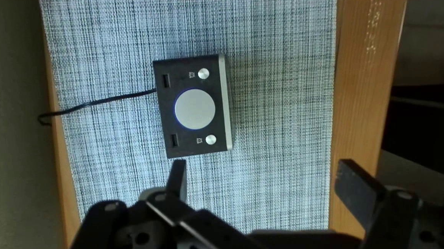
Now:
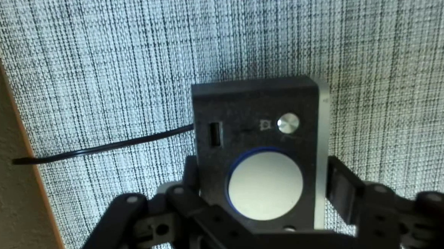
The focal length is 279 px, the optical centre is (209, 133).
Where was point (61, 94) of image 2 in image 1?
[82, 70]
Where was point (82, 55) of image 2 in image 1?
[98, 48]
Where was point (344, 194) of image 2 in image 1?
on the gripper
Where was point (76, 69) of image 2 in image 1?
[93, 55]
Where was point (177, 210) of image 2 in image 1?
on the gripper
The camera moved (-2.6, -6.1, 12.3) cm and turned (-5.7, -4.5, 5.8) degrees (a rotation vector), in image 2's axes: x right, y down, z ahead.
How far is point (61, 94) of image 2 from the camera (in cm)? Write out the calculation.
In image 1: (82, 70)
Lens distortion: small
With the camera's turn undone = (82, 70) rotated by (5.7, 4.5, -5.8) degrees = (98, 55)
Disparity in y = 55 - 94 = -39 px
Pixels from centre = 55 - 133 = -78 px
Depth = (focal length * move down - pixels from centre * move ahead) / disparity = (279 * (-6.1) - (-78) * 12.3) / (-39) = (-1701.9 - (-959.4)) / (-39) = -742.5 / (-39) = 19.0 cm
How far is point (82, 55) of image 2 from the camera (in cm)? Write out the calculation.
In image 1: (98, 48)
Lens distortion: small
With the camera's turn undone = (98, 48) rotated by (5.7, 4.5, -5.8) degrees = (110, 30)
Disparity in x = 110 - 82 = 28 px
Pixels from centre = 110 - 209 = -99 px
Depth = (focal length * move right - pixels from centre * move ahead) / disparity = (279 * (-2.6) - (-99) * 12.3) / 28 = (-725.4 - (-1217.7)) / 28 = 492.3 / 28 = 17.6 cm
